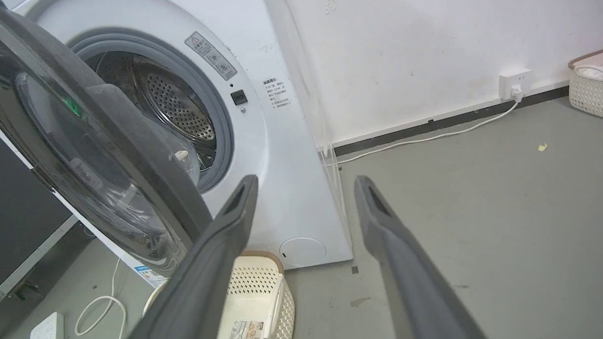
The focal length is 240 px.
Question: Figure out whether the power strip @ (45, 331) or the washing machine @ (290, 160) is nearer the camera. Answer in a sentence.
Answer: That would be the washing machine.

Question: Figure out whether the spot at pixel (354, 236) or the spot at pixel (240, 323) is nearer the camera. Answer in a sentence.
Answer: That would be the spot at pixel (240, 323).

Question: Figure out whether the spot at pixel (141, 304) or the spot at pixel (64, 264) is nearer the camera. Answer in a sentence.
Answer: That would be the spot at pixel (141, 304).

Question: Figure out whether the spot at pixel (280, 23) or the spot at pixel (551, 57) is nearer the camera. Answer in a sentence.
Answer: That would be the spot at pixel (280, 23).

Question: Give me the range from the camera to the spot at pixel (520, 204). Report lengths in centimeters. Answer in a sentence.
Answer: The camera is 60.4 centimetres from the spot at pixel (520, 204).

